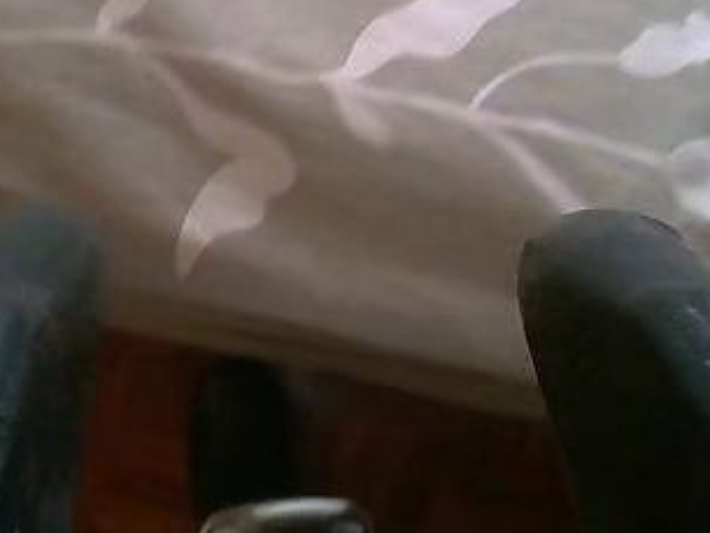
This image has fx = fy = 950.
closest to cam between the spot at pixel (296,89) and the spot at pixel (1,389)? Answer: The spot at pixel (1,389)
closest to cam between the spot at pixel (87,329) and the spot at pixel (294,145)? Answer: The spot at pixel (87,329)
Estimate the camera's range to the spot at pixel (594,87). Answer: 10.0 inches
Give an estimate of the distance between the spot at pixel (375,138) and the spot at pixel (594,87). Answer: 2.4 inches
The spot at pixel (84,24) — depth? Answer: 9.4 inches
